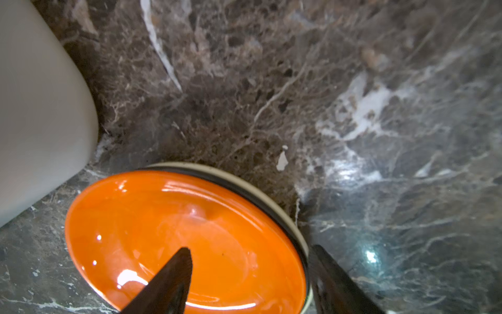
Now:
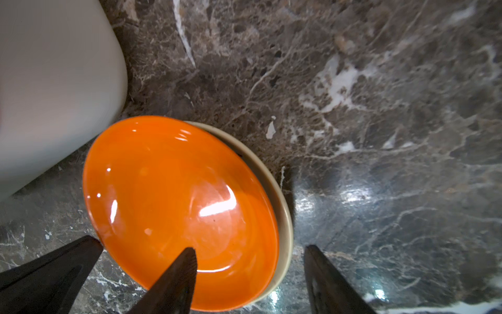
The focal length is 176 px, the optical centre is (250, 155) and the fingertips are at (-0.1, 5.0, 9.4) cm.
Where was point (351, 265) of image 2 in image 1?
[373, 288]
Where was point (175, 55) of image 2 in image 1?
[153, 77]
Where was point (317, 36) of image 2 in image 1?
[339, 49]
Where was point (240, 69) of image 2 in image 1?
[240, 92]
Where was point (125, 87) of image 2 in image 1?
[94, 119]
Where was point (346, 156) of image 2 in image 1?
[372, 186]
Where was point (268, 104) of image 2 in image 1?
[277, 133]
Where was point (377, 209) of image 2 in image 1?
[404, 237]
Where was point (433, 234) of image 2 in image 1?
[464, 257]
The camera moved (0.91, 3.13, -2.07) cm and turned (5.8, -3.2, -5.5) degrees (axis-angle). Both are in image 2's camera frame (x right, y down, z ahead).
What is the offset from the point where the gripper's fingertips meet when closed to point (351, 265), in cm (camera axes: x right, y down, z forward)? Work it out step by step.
Same point in image 1: (373, 288)
Lens distortion: small
With the camera's turn undone = (373, 288) rotated by (-5.8, 3.2, 5.5) degrees = (385, 339)
Disparity in y = 339 − 265 = 74 px
Pixels from centre = 339 − 155 = 184 px
Depth = (focal length × move down − pixels from centre × move ahead) / disparity = (176 × 3.13 − 184 × (-2.07)) / 74 = (550.88 − (-380.88)) / 74 = 931.76 / 74 = 12.6 cm
Right of the camera ≈ 7.2 cm
Down from the camera ≈ 7.4 cm
From the fingertips = (right, down, depth) − fingertips = (7.2, 7.4, 12.6) − (-0.1, 5.0, 9.4) = (7.3, 2.4, 3.2) cm
Would closing now pinch that exact spot? no
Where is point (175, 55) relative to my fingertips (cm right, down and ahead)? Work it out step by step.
Same point in image 1: (153, 77)
Lens distortion: small
With the camera's turn undone = (153, 77) rotated by (-5.8, 3.2, 5.5) degrees = (175, 91)
Disparity in y = 91 − 55 = 36 px
Pixels from centre = 91 − 155 = -64 px
Depth = (focal length × move down − pixels from centre × move ahead) / disparity = (176 × 3.13 − (-64) × (-2.07)) / 36 = (550.88 − 132.48) / 36 = 418.4 / 36 = 11.6 cm
Right of the camera ≈ -5.0 cm
Down from the camera ≈ -6.2 cm
From the fingertips = (right, down, depth) − fingertips = (-5.0, -6.2, 11.6) − (-0.1, 5.0, 9.4) = (-4.9, -11.2, 2.2) cm
Would closing now pinch that exact spot? no
